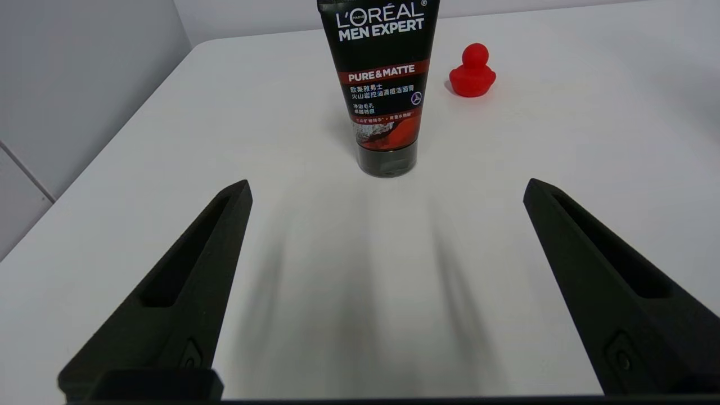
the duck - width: 3.7 cm
